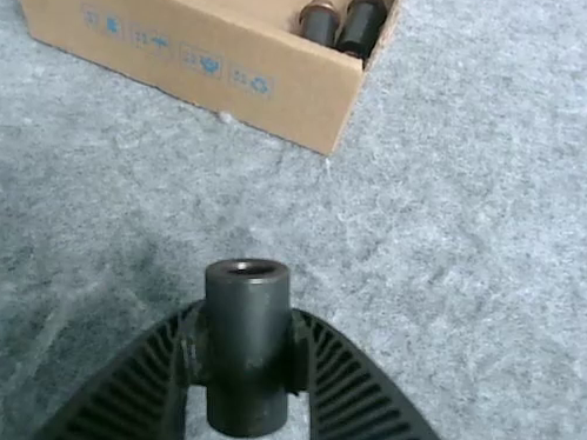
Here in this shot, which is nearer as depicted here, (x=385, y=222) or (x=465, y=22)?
(x=385, y=222)

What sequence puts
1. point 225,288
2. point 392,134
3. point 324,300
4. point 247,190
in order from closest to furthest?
point 225,288 < point 324,300 < point 247,190 < point 392,134

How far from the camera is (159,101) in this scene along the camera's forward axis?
0.774 feet

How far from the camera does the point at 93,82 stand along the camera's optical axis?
0.771 feet

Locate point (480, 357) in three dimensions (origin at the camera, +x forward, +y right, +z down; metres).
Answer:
(0.196, 0.068, 0.050)

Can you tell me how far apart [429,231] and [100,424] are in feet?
0.543

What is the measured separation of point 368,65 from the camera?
19.9 centimetres

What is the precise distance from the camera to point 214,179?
218mm

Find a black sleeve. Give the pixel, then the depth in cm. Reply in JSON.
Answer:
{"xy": [247, 341], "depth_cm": 11.1}

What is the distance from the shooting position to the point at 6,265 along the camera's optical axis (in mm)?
183

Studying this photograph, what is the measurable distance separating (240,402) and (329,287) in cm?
9.2

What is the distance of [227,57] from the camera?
0.684ft

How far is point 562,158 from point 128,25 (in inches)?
8.17

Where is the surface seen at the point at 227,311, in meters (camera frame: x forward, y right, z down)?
(0.111, -0.014, 0.019)

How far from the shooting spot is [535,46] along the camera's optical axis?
0.307m

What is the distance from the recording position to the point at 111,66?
237 millimetres

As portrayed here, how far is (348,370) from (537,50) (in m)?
0.267

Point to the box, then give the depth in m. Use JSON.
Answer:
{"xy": [181, 47], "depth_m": 0.213}
